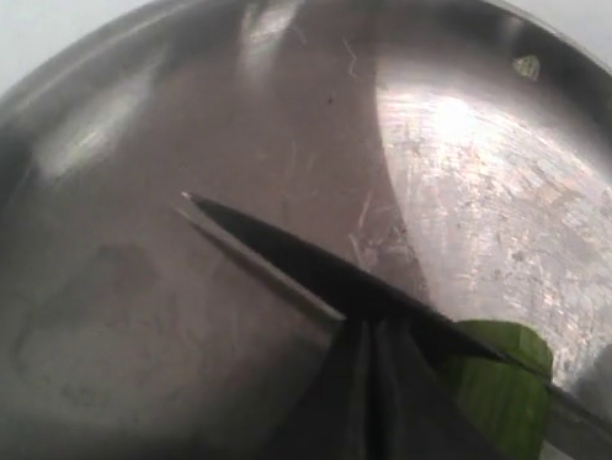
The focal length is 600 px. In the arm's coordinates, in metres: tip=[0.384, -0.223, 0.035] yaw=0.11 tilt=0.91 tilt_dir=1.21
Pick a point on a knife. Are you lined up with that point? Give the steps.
Knife: at (281, 257)
Spot straight below the gripper: (329, 375)
Error right in the picture ≈ -0.014 m
Error up in the picture ≈ 0.024 m
Picture right, in the arm's axes = (cos(yaw), sin(yaw)) = (cos(0.11), sin(0.11)) = (0.994, 0.110)
Picture up, in the arm's axes = (-sin(yaw), cos(yaw)) = (-0.110, 0.994)
Move = error right × picture right + error up × picture up = -0.014 × (0.994, 0.110) + 0.024 × (-0.110, 0.994) = (-0.017, 0.022) m
Goal = tip + move = (0.384, -0.223) + (-0.017, 0.022) = (0.367, -0.201) m
Distance to move = √((-0.017)² + 0.022²) = 0.028 m
Lined up (within 0.02 m)? 0.028 ≥ 0.02, so no
